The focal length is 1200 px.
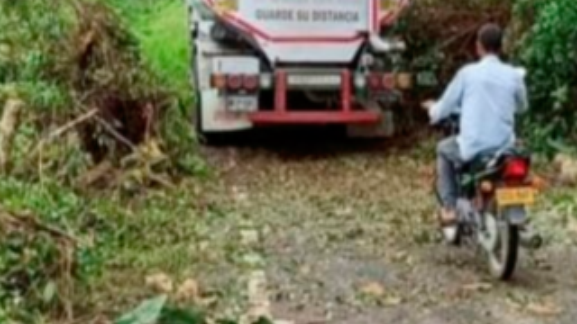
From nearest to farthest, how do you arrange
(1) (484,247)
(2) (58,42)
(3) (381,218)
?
1. (1) (484,247)
2. (3) (381,218)
3. (2) (58,42)

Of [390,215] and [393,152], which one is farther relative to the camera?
[393,152]

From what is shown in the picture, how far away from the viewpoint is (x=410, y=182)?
35.3 feet

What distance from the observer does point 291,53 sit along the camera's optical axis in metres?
12.0

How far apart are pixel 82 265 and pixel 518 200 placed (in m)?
2.54

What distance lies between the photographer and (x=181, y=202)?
963 cm

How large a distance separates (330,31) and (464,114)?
4.60 m

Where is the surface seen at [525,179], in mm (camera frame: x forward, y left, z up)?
(7154, -1433, -105)

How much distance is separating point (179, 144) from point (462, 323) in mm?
5182

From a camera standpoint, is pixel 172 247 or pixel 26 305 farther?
pixel 172 247

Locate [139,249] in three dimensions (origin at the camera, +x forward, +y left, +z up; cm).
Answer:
(796, 96, -57)

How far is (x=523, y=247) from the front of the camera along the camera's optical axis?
7.63 m

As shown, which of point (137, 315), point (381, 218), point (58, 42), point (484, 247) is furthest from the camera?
point (58, 42)

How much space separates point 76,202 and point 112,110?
267cm

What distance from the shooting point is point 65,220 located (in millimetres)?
7328

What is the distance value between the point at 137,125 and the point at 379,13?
2.80 m

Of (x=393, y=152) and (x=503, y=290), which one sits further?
(x=393, y=152)

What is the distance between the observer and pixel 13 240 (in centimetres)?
658

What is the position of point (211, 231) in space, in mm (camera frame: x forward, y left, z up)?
(8676, 539, -495)

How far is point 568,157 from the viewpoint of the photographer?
1082cm

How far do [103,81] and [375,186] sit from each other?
8.33 ft

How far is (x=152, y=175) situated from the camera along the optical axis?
10.0 m

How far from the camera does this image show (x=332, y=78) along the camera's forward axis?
39.6 ft
